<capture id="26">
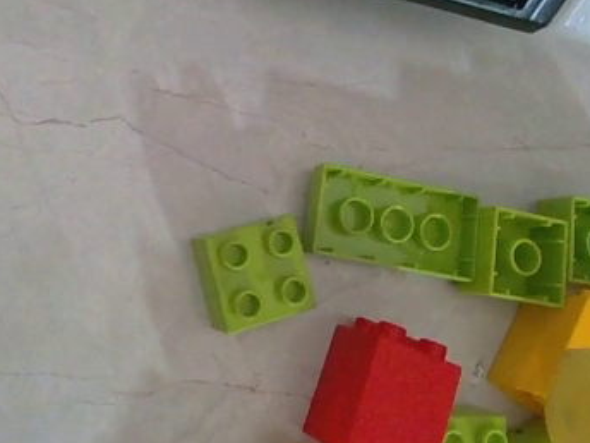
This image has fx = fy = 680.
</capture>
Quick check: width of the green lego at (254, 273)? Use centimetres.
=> About 3.5 centimetres across.
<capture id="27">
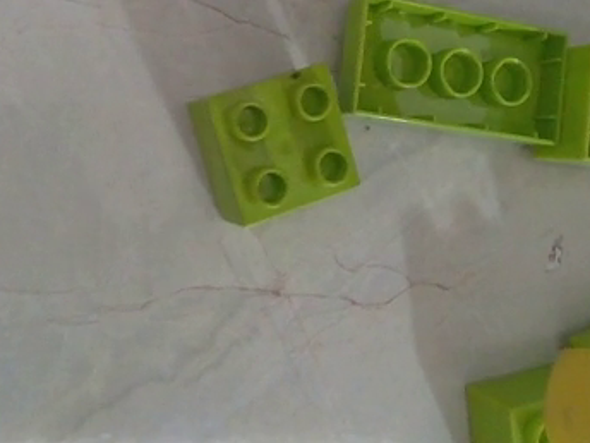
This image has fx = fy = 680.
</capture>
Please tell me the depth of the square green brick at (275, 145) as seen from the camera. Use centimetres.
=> Close to 15.8 centimetres.
